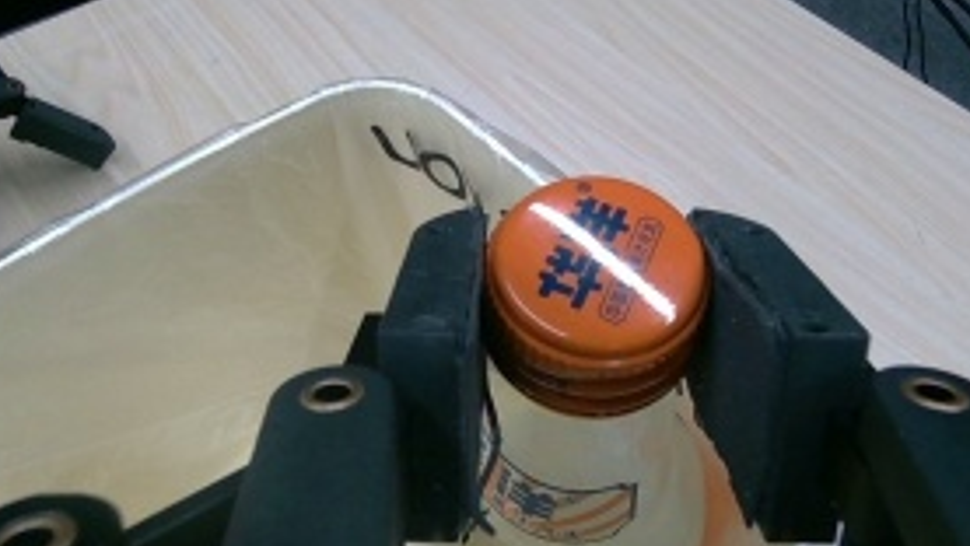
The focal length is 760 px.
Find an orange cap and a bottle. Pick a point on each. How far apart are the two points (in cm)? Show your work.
Orange cap: at (597, 260), depth ~ 9.0 cm
Bottle: at (579, 302), depth ~ 8.7 cm
Gap across the image ~ 0.5 cm
Depth gap = 9.0 - 8.7 = 0.3 cm
Straight-line distance = sqrt(gap across the image**2 + depth gap**2) = sqrt(0.5**2 + 0.3**2) = 0.6 cm
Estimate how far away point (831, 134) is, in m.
0.397
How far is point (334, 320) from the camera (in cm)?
26.8
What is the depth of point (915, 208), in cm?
37.0
